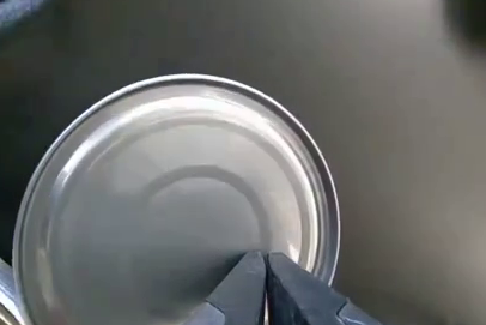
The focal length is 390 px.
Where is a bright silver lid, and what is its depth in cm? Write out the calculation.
Pixel: (181, 180)
Endpoints: (14, 262), (318, 152)
Apparent span = √((318 − 14)² + (262 − 152)²) = 323 px
True span ≈ 8.9 cm
Depth = focal length × true span / apparent span = 390 × 8.9 / 323 = 10.7 cm
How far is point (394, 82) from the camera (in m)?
0.153
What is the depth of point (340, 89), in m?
0.145
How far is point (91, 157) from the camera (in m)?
0.099
